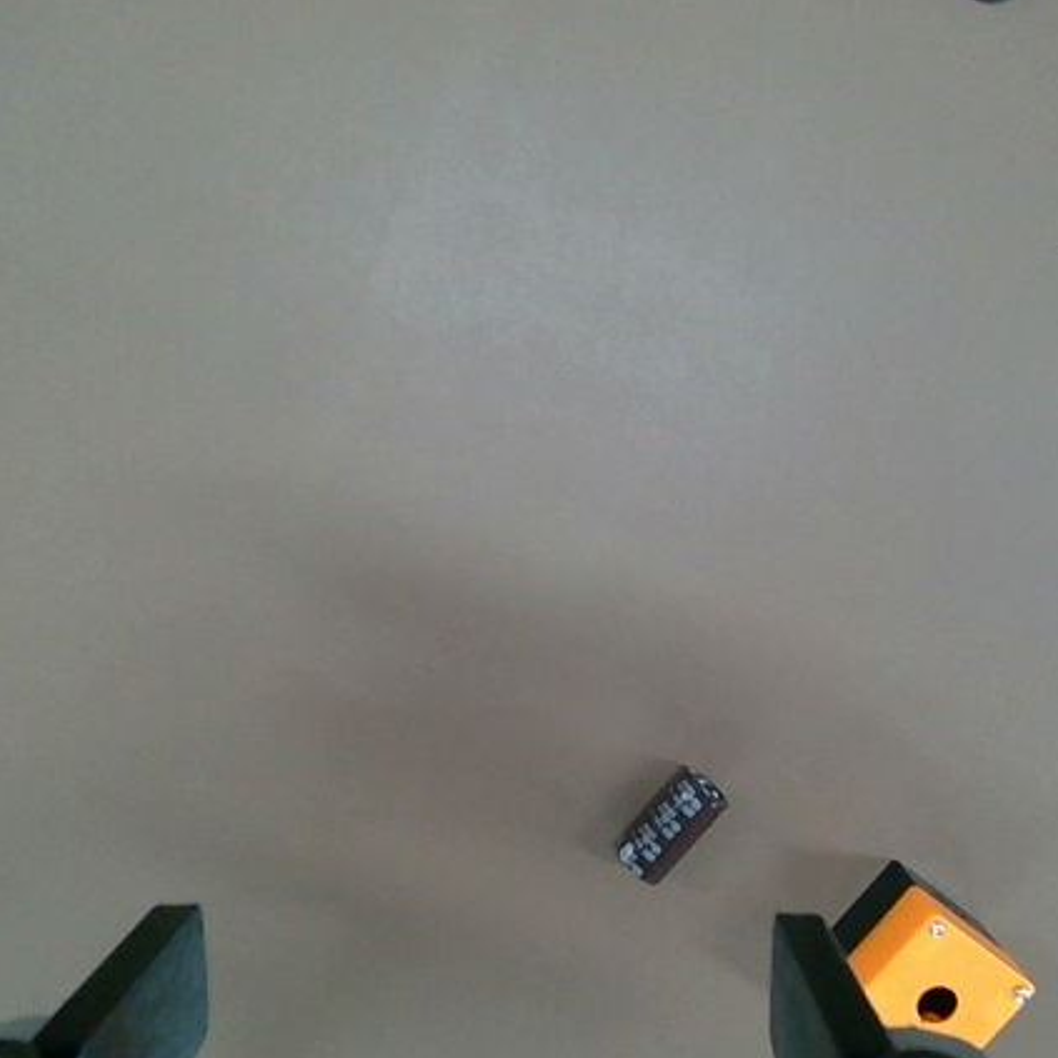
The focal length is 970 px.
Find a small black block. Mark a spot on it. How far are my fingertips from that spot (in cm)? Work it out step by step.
Where the fingertips would meet: pixel (497, 936), depth ≈ 16.4 cm
Small black block: pixel (671, 826), depth ≈ 51.6 cm
Ahead = object depth - fingertip depth = 51.6 - 16.4 = 35.2 cm
Right of the fingertips ≈ 6.9 cm
Down from the fingertips ≈ 7.0 cm
Distance = √(ahead² + right² + down²) = √(35.2² + 6.9² + 7.0²) = 36.5 cm
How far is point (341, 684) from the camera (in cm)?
53.0
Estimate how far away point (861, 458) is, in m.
0.508
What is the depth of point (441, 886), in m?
0.551
